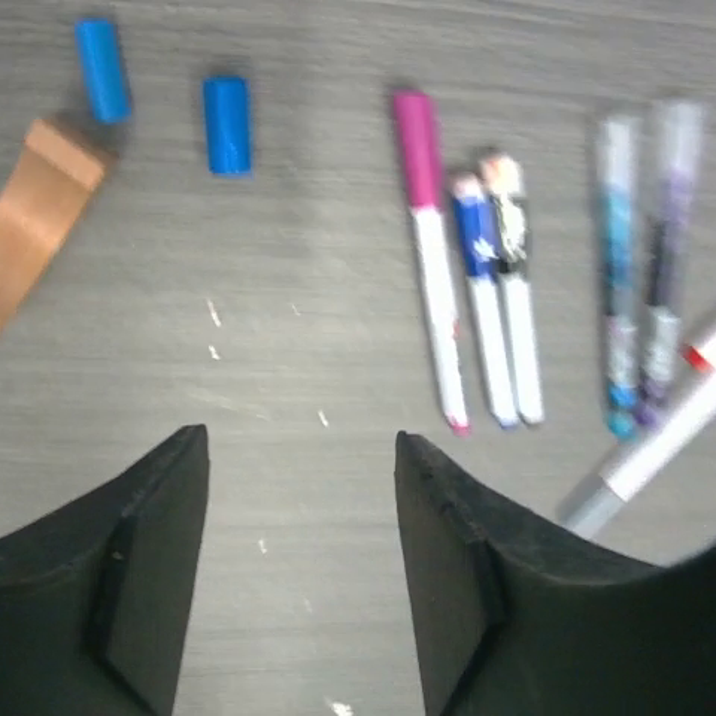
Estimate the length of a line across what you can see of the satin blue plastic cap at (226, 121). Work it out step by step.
Physical span ≈ 3.1 cm
Edges: (225, 76), (228, 174)
Apparent span = sqrt((228 - 225)^2 + (174 - 76)^2) = 98 px
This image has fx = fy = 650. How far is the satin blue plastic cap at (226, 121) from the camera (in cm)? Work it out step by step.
Depth = focal length * physical span / apparent span = 650 * 3.1 / 98 = 20.6 cm
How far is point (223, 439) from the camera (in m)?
0.280
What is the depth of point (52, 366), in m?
0.257
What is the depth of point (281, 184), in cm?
23.8
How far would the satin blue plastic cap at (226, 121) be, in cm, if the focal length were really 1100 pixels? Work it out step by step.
Depth = focal length * physical span / apparent span = 1100 * 3.1 / 98 = 34.8 cm
